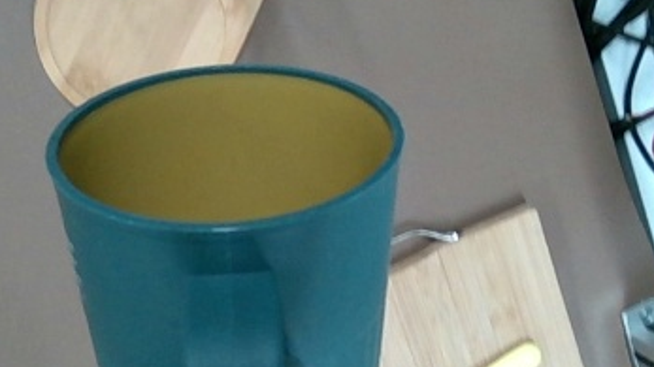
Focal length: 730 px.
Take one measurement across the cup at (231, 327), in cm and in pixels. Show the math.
Real span ≈ 6.6 cm
Edges: (98, 361), (385, 290)
Span in pixels = √((385 − 98)² + (361 − 290)²) = 296 px
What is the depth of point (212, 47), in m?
0.51
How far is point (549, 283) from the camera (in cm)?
56.8
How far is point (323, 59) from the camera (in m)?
0.53
